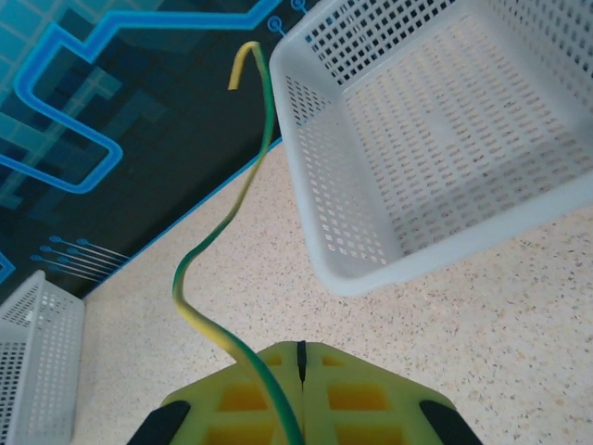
> How far back from the lens is the white perforated plastic basket at 315,185? Roughly is fine.
The distance from the camera to the white perforated plastic basket at 315,185 is 34cm.
> What distance is there between the white perforated plastic basket at 315,185 and the spot at 521,94? Roughly is fine.
The spot at 521,94 lies at a distance from the white perforated plastic basket at 315,185 of about 21cm.
> So how far away from us is the spot at 362,377 in this picture? Roughly is fine.
Along the camera's viewing axis, the spot at 362,377 is 7cm out.
